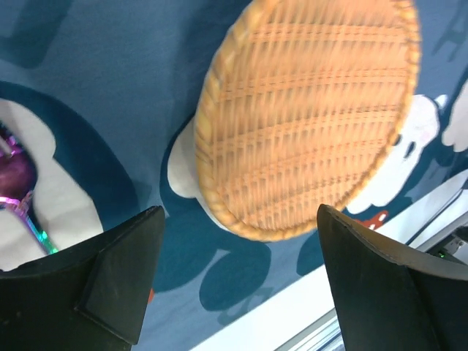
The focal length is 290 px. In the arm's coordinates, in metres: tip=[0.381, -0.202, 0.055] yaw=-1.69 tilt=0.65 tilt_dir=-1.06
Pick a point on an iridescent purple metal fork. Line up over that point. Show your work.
Iridescent purple metal fork: pixel (18, 171)
Going straight down, the gripper lands at: (221, 194)
Error right in the image: about -0.089 m
Error up in the image: about 0.033 m
Image right, in the arm's axes = (cos(yaw), sin(yaw)) = (cos(-1.69), sin(-1.69)) = (-0.119, -0.993)
Image up, in the arm's axes = (-sin(yaw), cos(yaw)) = (0.993, -0.119)
Move = error right * image right + error up * image up = -0.089 * (-0.119, -0.993) + 0.033 * (0.993, -0.119) = (0.043, 0.084) m
Goal = tip + move = (0.381, -0.202) + (0.043, 0.084) = (0.424, -0.118) m
Length of the move = sqrt(0.043^2 + 0.084^2) = 0.094 m
Lined up before moving (within 0.02 m)? 0.094 >= 0.02, so no
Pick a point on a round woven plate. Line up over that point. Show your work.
Round woven plate: pixel (311, 80)
Going straight down, the gripper lands at: (221, 194)
Error right in the image: about 0.070 m
Error up in the image: about 0.055 m
Image right, in the arm's axes = (cos(yaw), sin(yaw)) = (cos(-1.69), sin(-1.69)) = (-0.119, -0.993)
Image up, in the arm's axes = (-sin(yaw), cos(yaw)) = (0.993, -0.119)
Move = error right * image right + error up * image up = 0.070 * (-0.119, -0.993) + 0.055 * (0.993, -0.119) = (0.046, -0.076) m
Goal = tip + move = (0.381, -0.202) + (0.046, -0.076) = (0.427, -0.278) m
Length of the move = sqrt(0.046^2 + (-0.076)^2) = 0.089 m
Lined up before moving (within 0.02 m)? 0.089 >= 0.02, so no
